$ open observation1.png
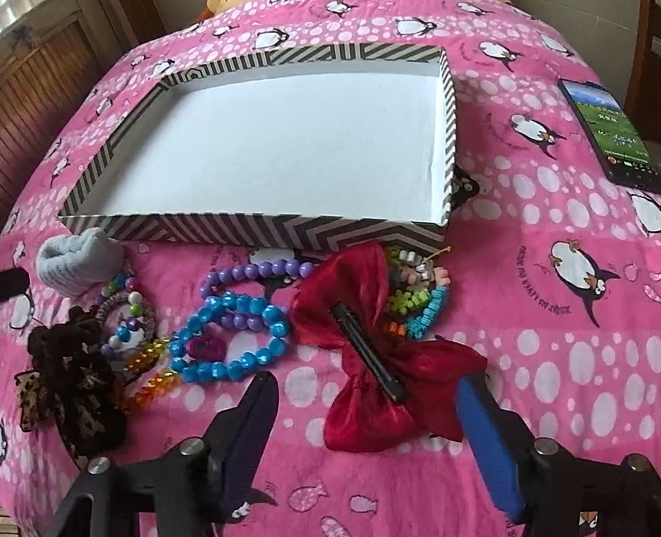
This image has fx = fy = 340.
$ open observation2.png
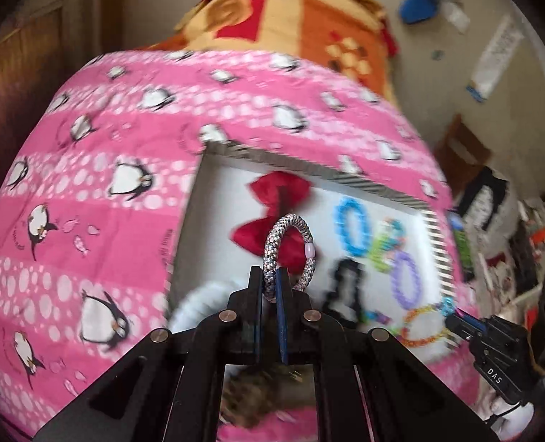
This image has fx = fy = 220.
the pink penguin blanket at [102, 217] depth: 16.4 centimetres.
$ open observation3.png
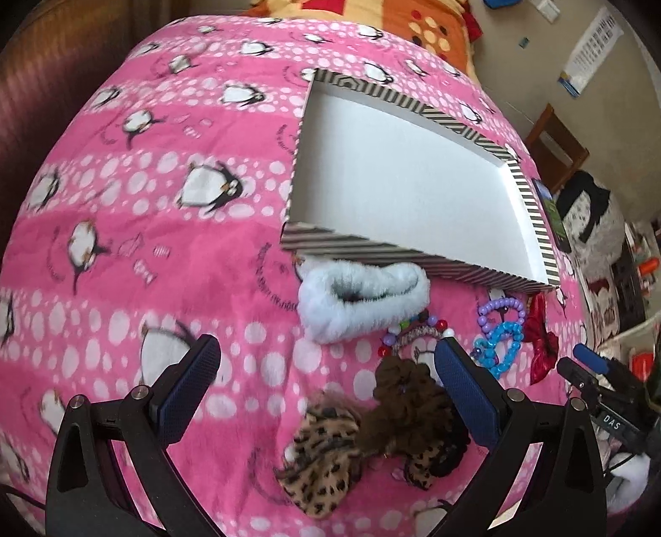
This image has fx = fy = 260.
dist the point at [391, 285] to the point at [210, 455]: 15.6 centimetres.
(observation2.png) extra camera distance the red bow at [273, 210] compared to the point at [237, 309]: 12.3 centimetres.
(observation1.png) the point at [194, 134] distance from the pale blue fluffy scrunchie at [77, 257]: 17.1 centimetres.
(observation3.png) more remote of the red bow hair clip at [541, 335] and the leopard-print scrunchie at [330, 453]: The red bow hair clip.
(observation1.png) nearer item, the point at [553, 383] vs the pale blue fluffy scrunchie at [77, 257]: The point at [553, 383].
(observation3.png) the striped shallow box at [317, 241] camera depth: 16.8 centimetres.
